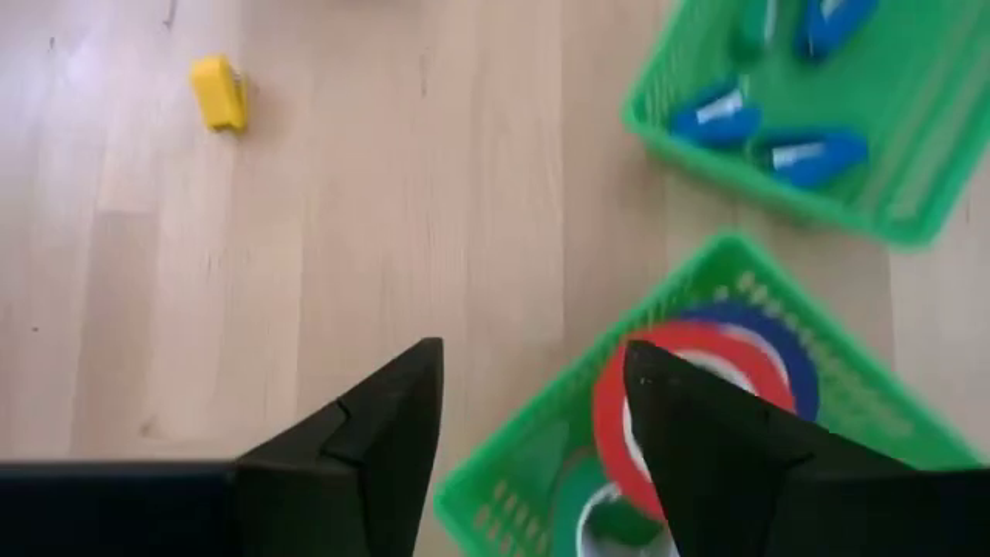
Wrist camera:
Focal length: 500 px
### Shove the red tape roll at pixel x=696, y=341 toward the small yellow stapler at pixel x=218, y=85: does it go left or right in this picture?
left

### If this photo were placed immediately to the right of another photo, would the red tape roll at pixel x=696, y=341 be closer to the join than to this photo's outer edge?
no

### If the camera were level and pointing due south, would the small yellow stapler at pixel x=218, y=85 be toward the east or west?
east

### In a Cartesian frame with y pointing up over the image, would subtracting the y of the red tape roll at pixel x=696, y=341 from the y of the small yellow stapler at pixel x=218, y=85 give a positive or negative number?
positive

